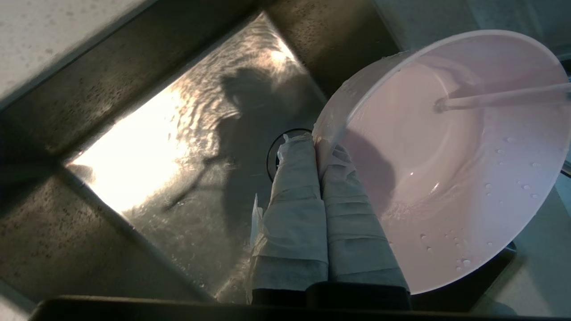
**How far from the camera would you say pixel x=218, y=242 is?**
It's roughly 48 cm from the lens.

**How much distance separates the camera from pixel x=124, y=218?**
43 cm or so.

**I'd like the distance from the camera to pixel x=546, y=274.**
It's roughly 39 cm from the lens.

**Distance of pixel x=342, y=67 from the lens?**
43 cm from the camera.

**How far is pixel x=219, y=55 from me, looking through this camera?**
It's about 45 cm away.

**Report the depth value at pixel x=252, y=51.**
47 cm.

